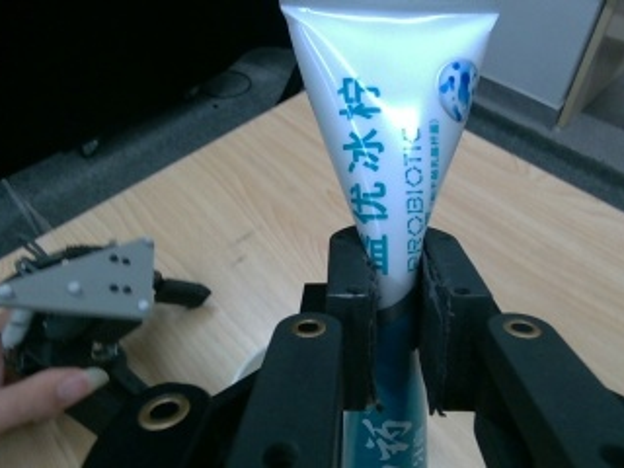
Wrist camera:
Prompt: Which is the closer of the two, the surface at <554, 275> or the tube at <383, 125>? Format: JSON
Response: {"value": "tube at <383, 125>"}

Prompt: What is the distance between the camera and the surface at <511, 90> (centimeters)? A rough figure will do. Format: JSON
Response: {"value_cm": 143}

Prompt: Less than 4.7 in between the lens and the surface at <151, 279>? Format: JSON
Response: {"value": false}

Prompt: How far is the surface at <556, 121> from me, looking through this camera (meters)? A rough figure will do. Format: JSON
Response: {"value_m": 1.37}

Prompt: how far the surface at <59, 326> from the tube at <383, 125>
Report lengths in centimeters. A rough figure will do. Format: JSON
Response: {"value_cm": 23}

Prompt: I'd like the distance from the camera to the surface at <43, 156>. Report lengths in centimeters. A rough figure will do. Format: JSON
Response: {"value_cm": 143}

